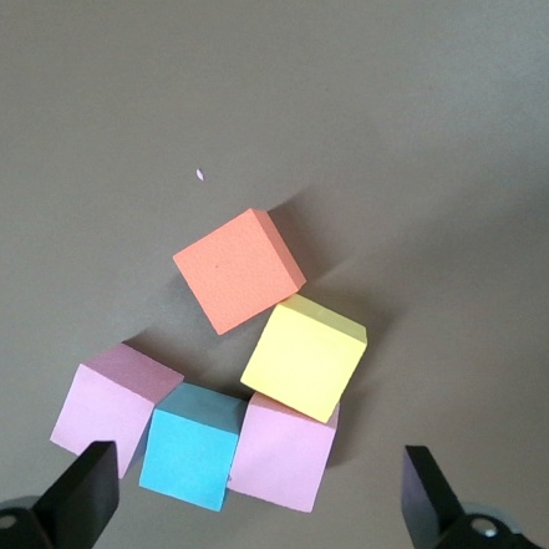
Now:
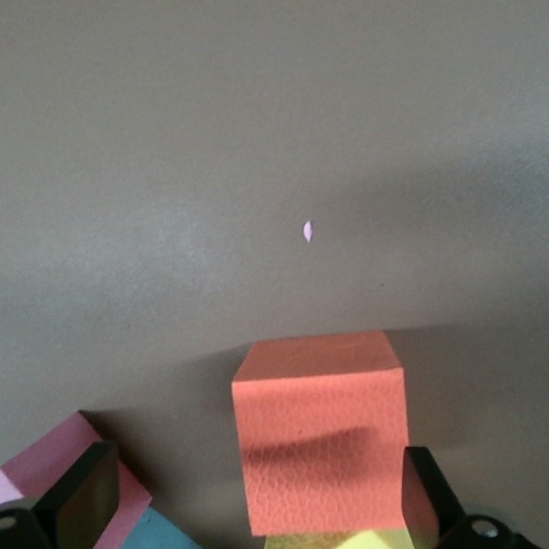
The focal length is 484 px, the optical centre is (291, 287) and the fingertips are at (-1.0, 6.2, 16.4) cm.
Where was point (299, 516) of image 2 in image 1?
[233, 306]
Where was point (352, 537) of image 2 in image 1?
[272, 313]
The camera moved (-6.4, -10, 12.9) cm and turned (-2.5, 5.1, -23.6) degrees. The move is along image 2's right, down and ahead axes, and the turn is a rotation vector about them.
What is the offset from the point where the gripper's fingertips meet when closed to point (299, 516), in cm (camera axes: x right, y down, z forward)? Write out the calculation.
In image 1: (233, 306)
Lens distortion: small
Corrected for the turn = (233, 306) rotated by (2.5, -5.1, 23.6) degrees = (191, 252)
Disparity in y = 252 - 516 = -264 px
Pixels from centre = 252 - 287 = -35 px
Depth = (focal length × move down - pixels from centre × move ahead) / disparity = (484 × (-10) - (-35) × 12.9) / (-264) = (-4840 - (-451.5)) / (-264) = -4388.5 / (-264) = 16.6 cm
Right of the camera = (x - centre x) × depth / focal length = (299 - 291) × 16.6 / 484 = 0.3 cm
Down from the camera = (y - centre y) × depth / focal length = (516 - 287) × 16.6 / 484 = 7.9 cm
Offset = (right, down, depth) - fingertips = (0.3, 7.9, 16.6) - (-1.0, 6.2, 16.4) = (1.3, 1.7, 0.2) cm
If I closed now, would that point be between the fingertips? maybe
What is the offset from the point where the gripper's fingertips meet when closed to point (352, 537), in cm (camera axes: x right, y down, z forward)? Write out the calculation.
In image 1: (272, 313)
Lens distortion: small
Corrected for the turn = (272, 313) rotated by (2.5, -5.1, 23.6) degrees = (225, 274)
Disparity in y = 274 - 537 = -263 px
Pixels from centre = 274 - 287 = -13 px
Depth = (focal length × move down - pixels from centre × move ahead) / disparity = (484 × (-10) - (-13) × 12.9) / (-263) = (-4840 - (-167.7)) / (-263) = -4672.3 / (-263) = 17.8 cm
Right of the camera = (x - centre x) × depth / focal length = (352 - 291) × 17.8 / 484 = 2.2 cm
Down from the camera = (y - centre y) × depth / focal length = (537 - 287) × 17.8 / 484 = 9.2 cm
Offset = (right, down, depth) - fingertips = (2.2, 9.2, 17.8) - (-1.0, 6.2, 16.4) = (3.2, 3.0, 1.4) cm
If I closed now, would that point be between the fingertips? no
